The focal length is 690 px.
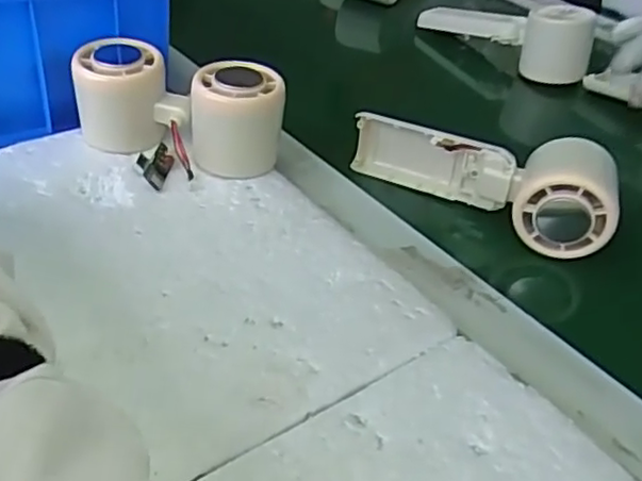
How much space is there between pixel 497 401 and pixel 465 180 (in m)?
0.17

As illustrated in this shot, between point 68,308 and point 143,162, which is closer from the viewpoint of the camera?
point 68,308

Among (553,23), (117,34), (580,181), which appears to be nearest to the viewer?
(580,181)

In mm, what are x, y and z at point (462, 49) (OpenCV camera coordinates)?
(134, -181, 665)

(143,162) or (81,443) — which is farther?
(143,162)

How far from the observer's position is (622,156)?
0.60 metres

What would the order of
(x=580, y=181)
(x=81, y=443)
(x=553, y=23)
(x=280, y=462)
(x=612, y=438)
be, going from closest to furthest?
(x=81, y=443)
(x=280, y=462)
(x=612, y=438)
(x=580, y=181)
(x=553, y=23)

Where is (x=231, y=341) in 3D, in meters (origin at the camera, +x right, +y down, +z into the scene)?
(-0.042, 0.047, 0.322)

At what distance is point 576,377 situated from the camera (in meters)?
0.34

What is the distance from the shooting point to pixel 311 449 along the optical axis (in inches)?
11.15

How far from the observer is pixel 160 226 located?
15.25 inches

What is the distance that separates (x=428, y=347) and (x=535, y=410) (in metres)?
0.05

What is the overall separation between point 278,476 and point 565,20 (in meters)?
0.46

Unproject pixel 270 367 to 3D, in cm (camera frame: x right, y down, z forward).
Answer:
(-2.3, 5.8, 31.2)

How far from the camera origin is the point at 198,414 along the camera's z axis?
0.947ft

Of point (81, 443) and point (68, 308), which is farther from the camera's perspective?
point (68, 308)

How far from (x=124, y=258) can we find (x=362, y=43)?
0.47 m

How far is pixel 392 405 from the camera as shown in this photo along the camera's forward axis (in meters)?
0.30

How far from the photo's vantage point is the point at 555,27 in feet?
1.89

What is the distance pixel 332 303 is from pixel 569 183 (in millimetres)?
151

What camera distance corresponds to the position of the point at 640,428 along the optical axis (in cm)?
31.9

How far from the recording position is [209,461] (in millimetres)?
272

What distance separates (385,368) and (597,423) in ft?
0.32
